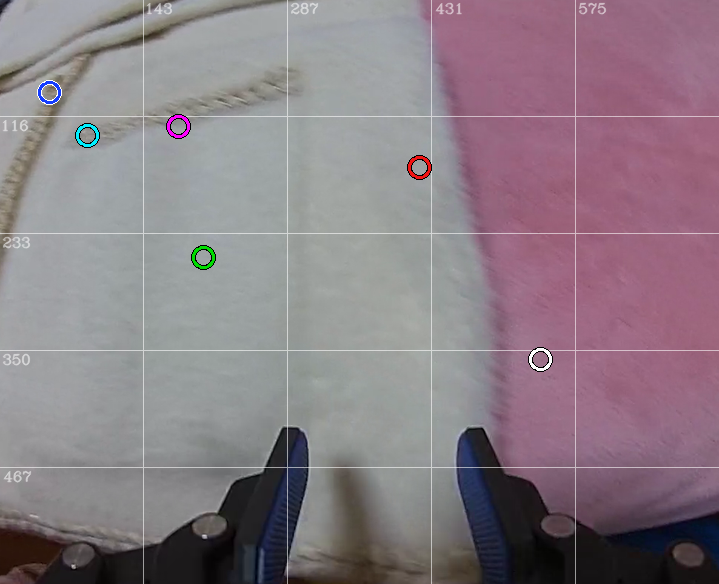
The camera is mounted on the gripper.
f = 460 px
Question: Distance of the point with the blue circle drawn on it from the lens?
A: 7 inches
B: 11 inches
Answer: B

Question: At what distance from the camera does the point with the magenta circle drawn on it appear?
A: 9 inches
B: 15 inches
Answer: A

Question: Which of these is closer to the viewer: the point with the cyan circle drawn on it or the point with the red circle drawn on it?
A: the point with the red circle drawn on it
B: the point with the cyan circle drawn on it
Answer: A

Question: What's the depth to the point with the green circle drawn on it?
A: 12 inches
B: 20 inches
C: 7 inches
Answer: C

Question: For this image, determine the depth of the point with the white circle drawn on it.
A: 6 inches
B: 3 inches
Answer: A

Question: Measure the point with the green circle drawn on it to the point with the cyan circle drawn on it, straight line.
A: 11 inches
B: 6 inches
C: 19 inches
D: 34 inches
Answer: B

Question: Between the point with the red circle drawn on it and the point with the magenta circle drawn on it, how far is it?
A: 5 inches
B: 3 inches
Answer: A

